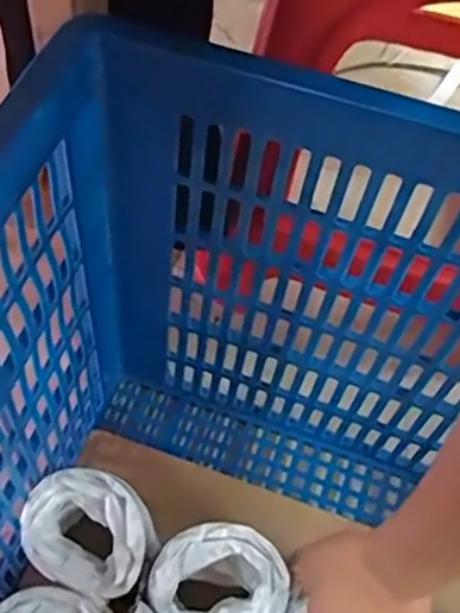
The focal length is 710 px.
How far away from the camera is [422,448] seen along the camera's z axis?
64.4cm

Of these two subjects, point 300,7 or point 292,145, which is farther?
point 300,7

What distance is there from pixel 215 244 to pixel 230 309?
0.253ft

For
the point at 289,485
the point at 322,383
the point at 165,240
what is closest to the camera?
the point at 165,240

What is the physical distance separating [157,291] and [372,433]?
0.242 metres

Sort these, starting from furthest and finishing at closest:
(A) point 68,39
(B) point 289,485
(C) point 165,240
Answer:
(B) point 289,485
(C) point 165,240
(A) point 68,39

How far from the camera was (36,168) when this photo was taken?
0.377 m

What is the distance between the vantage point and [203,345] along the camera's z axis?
62.3 cm

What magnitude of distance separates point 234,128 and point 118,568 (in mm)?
327

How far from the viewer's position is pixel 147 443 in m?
0.680

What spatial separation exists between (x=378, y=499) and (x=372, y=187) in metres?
0.366

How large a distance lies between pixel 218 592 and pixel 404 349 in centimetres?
23.7

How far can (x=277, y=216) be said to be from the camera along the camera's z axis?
0.468 metres

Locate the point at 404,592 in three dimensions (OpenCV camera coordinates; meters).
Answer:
(0.104, 0.172, 0.426)

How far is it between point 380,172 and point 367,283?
0.101 meters

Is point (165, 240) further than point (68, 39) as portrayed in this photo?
Yes

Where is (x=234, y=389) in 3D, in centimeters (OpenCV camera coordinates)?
(0.4, 7.9, 66.9)

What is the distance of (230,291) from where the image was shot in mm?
552

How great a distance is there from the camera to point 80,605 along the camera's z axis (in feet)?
1.608

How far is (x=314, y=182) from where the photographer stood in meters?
0.429

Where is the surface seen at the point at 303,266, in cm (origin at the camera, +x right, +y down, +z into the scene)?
(5.1, -2.8, 50.0)

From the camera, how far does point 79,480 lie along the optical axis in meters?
0.534

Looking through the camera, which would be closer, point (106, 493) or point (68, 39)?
point (68, 39)
